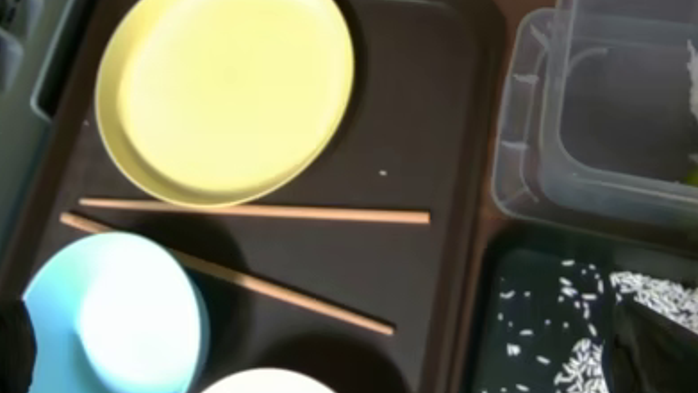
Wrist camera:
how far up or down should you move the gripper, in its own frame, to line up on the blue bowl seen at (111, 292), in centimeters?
It's 17.4 cm down in the gripper's frame.
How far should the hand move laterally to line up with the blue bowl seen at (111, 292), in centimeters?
Estimate: 13.0 cm to the left.
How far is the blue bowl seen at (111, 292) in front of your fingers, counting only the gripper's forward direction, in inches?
Something like 8.9 in.
